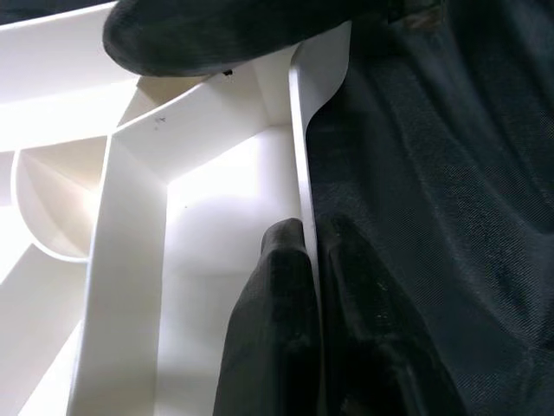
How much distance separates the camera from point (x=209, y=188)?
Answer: Approximately 0.148 metres.
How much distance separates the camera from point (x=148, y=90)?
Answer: Approximately 0.154 metres.
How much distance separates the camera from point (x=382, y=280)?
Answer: Approximately 0.067 metres.
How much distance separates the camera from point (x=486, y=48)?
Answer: Approximately 0.143 metres.
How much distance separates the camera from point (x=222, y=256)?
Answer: Approximately 0.134 metres.
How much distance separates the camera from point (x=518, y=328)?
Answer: Approximately 0.108 metres.
